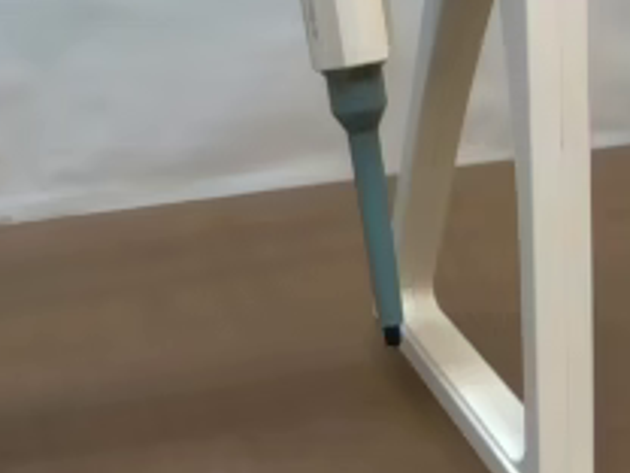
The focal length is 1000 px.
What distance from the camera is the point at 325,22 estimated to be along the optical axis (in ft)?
0.945

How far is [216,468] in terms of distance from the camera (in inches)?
15.86

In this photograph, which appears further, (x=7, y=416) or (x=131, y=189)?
(x=131, y=189)

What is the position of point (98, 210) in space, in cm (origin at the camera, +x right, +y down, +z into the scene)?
(-14.2, -1.7, 63.8)

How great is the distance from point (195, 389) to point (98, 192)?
22.4cm

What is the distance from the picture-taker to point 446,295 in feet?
1.750

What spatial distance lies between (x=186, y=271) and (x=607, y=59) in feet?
1.121

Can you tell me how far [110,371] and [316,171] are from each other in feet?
0.840

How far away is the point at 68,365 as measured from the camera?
47.1 cm

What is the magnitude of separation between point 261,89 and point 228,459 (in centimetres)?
30.2

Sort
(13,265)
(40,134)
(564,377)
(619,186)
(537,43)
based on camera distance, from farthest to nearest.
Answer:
(619,186)
(40,134)
(13,265)
(564,377)
(537,43)

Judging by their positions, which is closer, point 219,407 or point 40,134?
point 219,407

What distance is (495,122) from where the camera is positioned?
0.697 meters

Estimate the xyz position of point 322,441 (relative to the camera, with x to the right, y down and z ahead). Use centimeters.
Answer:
(0.2, 8.7, 41.9)

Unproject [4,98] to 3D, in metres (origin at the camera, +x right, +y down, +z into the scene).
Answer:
(-0.190, -0.084, 0.596)

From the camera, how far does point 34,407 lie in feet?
1.440

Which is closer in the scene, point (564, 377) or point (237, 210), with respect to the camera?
point (564, 377)

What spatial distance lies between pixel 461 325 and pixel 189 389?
142 mm

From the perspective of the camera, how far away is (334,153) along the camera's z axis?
676 millimetres

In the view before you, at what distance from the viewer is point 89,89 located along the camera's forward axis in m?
0.610

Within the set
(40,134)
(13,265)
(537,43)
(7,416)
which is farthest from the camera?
(40,134)

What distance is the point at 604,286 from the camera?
544 millimetres

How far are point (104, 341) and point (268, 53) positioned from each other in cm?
23.5
